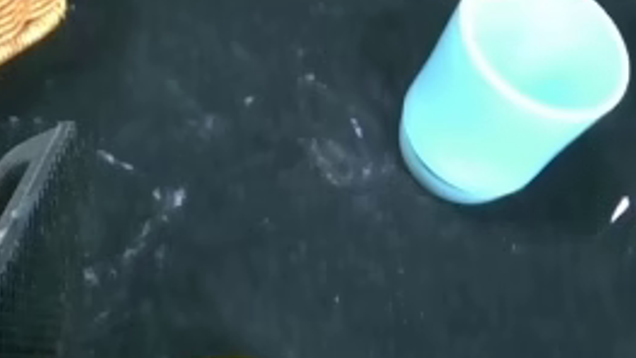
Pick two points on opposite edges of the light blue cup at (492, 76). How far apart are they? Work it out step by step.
Actual span ≈ 7.0 cm
Edge pixels: (445, 29), (561, 145)
Apparent span = sqrt((561 - 445)^2 + (145 - 29)^2) = 164 px
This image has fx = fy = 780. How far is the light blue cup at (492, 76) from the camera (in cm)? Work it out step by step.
Distance from the camera = focal length * actual span / apparent span = 780 * 7.0 / 164 = 33.3 cm
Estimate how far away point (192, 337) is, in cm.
31.9
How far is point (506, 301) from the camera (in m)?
0.368
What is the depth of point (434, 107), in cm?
35.7
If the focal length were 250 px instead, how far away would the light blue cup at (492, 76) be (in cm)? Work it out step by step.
Distance from the camera = focal length * actual span / apparent span = 250 * 7.0 / 164 = 10.7 cm
